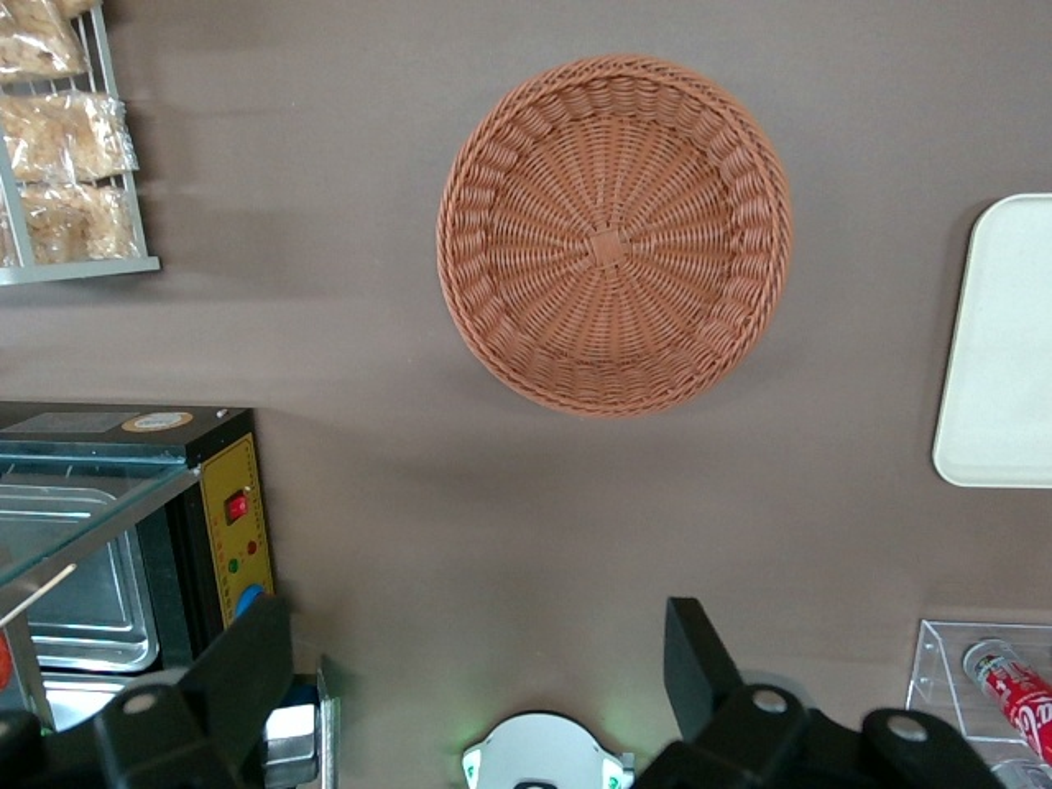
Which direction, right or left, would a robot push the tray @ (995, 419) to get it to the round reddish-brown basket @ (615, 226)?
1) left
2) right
1
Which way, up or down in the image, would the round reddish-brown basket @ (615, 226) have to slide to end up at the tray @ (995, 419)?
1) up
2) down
2
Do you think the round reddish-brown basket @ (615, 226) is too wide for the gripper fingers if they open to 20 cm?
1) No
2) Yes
2
